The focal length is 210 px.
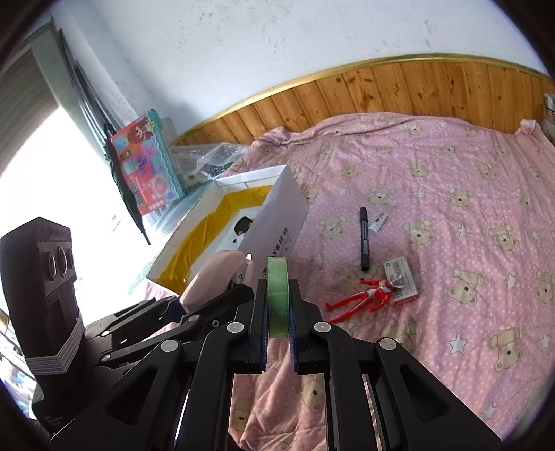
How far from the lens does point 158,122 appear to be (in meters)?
0.842

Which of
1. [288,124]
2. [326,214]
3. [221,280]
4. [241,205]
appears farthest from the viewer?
[288,124]

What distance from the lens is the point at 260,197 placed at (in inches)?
20.34

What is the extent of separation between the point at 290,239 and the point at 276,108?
1.770ft

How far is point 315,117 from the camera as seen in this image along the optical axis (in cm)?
65.7

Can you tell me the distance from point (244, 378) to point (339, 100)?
2.448 ft

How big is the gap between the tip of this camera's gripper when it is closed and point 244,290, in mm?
26

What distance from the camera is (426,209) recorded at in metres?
0.324

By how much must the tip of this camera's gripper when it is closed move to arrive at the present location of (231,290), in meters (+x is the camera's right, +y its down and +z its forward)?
(-0.030, 0.004, 0.008)

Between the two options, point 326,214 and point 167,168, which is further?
point 167,168

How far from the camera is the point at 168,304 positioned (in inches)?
5.46

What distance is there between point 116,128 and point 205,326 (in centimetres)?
141.9

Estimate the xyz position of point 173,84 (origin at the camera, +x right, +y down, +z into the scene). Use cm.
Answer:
(-48.6, -70.0, 76.7)

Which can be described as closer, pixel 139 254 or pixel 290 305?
pixel 290 305

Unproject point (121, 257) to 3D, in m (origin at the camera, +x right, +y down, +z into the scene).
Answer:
(-0.848, 0.155, 0.953)

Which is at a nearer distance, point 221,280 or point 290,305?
point 290,305

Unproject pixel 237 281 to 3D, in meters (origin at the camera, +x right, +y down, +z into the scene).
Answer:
(-0.027, 0.038, 0.151)

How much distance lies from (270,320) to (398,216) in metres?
0.346

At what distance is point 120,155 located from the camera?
84.6 cm

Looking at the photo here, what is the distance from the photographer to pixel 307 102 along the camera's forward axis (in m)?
0.622

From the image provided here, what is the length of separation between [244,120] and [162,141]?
422 millimetres

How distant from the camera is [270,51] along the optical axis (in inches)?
20.35

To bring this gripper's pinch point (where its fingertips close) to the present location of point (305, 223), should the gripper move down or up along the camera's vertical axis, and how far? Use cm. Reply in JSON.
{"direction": "up", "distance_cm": 5.0}

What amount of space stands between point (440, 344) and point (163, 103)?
136.8cm

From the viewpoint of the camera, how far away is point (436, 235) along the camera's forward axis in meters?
0.283

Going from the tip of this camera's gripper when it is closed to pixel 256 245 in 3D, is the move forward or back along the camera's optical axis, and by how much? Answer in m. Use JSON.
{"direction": "forward", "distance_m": 0.203}

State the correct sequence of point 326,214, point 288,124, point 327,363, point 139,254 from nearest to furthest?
point 327,363 < point 326,214 < point 288,124 < point 139,254
